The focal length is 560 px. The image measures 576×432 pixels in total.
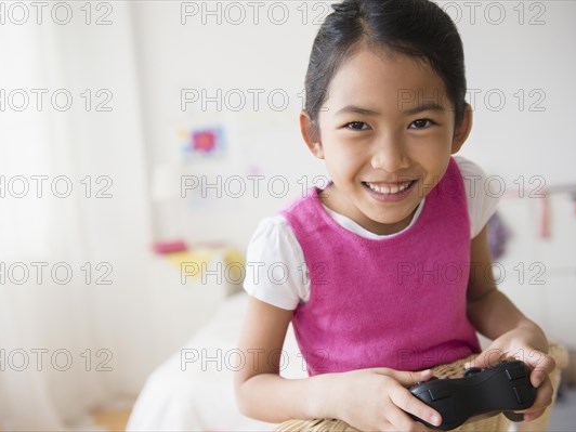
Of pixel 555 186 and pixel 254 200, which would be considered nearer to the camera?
pixel 555 186

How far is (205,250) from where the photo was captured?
266 cm

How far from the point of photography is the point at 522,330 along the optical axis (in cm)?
67

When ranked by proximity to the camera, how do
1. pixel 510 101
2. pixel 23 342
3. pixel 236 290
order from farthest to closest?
1. pixel 236 290
2. pixel 510 101
3. pixel 23 342

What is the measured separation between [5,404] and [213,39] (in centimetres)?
183

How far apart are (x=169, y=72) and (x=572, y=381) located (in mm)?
2206

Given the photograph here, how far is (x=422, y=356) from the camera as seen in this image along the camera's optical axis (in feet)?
2.41

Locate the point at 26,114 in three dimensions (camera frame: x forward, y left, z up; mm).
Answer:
(2061, 961, 374)

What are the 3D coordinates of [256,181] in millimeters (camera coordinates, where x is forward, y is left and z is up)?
(2797, 159, 173)

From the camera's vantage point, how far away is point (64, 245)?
230 cm

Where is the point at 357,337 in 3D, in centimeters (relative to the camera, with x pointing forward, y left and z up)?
(72, -9, -16)

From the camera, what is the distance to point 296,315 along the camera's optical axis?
76 cm

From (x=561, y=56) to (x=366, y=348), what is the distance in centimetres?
181

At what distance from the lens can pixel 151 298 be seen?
103 inches

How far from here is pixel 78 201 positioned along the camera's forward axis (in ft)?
7.98

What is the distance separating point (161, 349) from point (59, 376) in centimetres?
53

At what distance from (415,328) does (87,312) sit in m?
1.99

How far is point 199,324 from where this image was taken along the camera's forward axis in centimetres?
254

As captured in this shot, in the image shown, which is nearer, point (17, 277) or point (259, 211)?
point (17, 277)

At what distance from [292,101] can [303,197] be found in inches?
79.6

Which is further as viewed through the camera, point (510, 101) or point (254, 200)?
point (254, 200)

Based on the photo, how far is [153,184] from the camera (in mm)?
2678

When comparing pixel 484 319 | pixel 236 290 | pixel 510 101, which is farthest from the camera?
pixel 236 290
